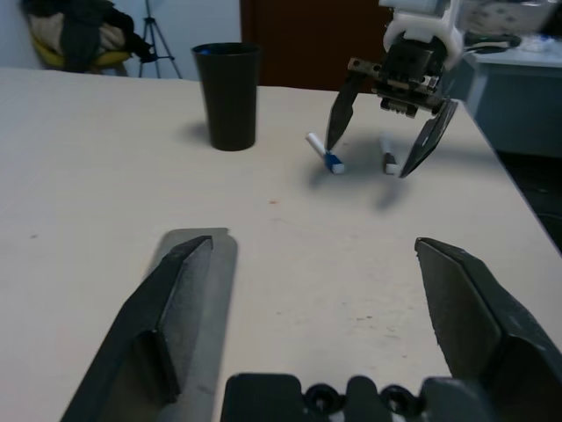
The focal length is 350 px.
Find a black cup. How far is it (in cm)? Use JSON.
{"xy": [226, 65], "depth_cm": 37.0}
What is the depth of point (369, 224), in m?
0.309
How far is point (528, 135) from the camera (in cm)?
172.3
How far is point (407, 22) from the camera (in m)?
0.285
